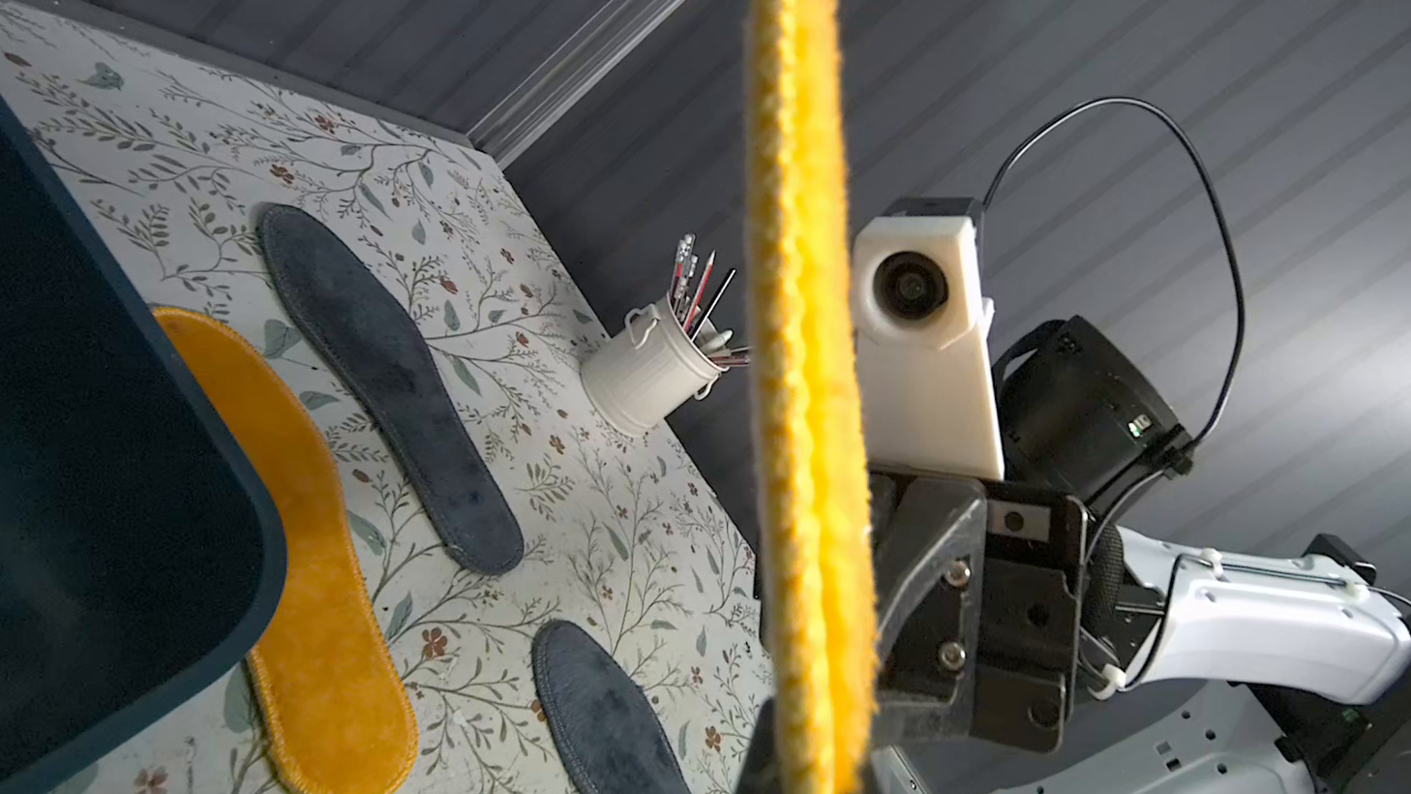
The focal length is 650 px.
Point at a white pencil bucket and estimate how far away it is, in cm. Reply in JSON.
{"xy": [650, 368], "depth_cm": 60.9}
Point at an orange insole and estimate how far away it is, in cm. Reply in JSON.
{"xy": [334, 703], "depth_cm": 27.8}
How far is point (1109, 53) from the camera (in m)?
0.665
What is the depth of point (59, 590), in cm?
22.4
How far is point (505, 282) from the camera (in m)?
0.608
